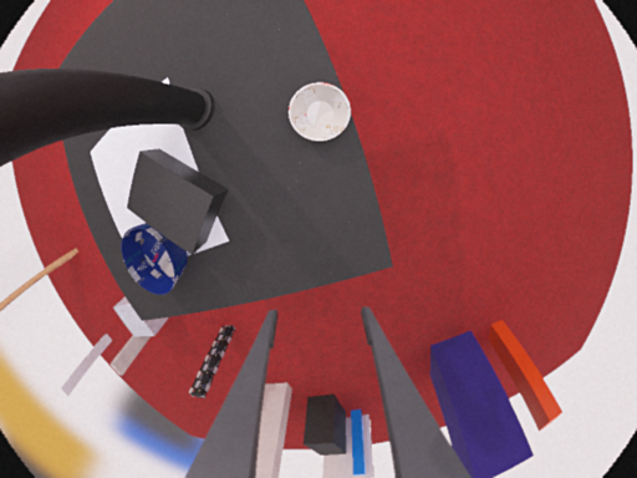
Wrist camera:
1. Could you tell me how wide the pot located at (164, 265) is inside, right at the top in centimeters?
18
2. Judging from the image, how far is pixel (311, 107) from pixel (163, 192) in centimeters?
33
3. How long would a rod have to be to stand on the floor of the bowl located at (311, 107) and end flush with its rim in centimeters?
3
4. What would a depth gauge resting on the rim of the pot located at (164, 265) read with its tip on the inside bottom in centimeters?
7
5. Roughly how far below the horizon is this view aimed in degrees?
67
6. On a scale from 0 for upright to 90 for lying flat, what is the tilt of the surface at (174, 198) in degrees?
90
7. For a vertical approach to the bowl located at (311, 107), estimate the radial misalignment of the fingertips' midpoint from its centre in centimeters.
14
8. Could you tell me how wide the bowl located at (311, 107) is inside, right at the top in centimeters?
10
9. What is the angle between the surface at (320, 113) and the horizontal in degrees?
0
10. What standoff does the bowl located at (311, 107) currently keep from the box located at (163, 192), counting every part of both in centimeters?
18
